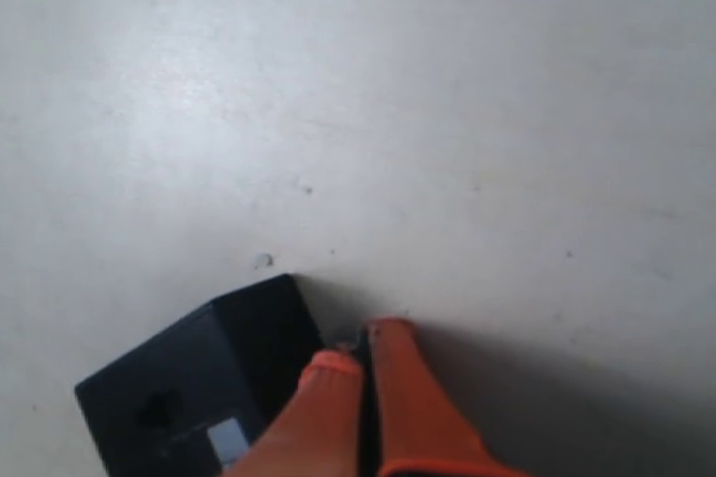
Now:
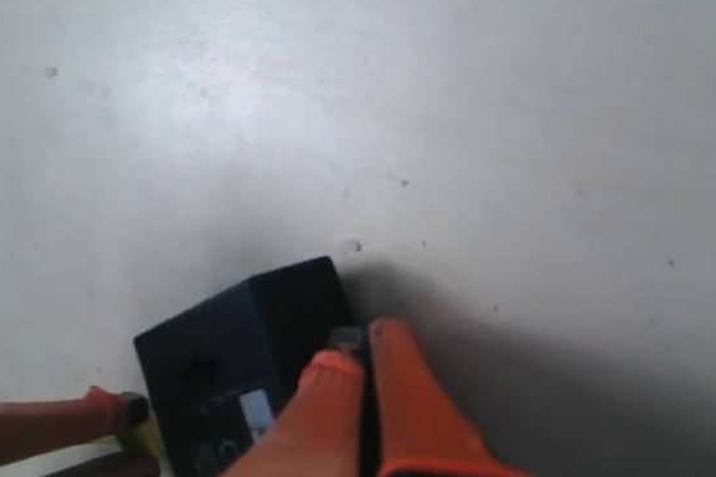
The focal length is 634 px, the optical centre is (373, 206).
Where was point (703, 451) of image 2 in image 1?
[617, 449]
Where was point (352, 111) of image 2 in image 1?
[253, 121]
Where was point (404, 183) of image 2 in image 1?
[308, 191]
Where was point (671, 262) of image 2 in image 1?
[568, 254]
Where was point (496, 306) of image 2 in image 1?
[406, 312]
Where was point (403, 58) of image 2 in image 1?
[296, 63]
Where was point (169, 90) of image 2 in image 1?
[77, 113]
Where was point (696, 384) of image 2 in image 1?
[603, 379]
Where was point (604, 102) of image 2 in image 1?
[490, 93]
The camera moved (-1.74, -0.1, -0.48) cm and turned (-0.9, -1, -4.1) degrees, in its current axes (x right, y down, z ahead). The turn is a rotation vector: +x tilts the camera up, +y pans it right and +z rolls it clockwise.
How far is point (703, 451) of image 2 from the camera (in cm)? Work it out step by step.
Same point in image 1: (617, 449)
Lens distortion: small
Corrected for the turn = (617, 449) rotated by (0.9, 1, 4.1) degrees = (611, 456)
Shift in x = 611 - 703 = -92 px
Pixels from centre = 611 - 373 = 238 px
Depth = (focal length · move right - pixels from centre · move ahead) / shift = (634 · (-1.74) - 238 · (-0.48)) / (-92) = (-1103.16 - (-114.24)) / (-92) = -988.92 / (-92) = 10.7 cm
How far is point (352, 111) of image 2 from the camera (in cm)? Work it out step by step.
Same point in image 1: (253, 121)
Lens distortion: small
Corrected for the turn = (253, 121) rotated by (0.9, 1, 4.1) degrees = (271, 103)
Shift in x = 271 - 352 = -81 px
Pixels from centre = 271 - 373 = -102 px
Depth = (focal length · move right - pixels from centre · move ahead) / shift = (634 · (-1.74) - (-102) · (-0.48)) / (-81) = (-1103.16 - 48.96) / (-81) = -1152.12 / (-81) = 14.2 cm
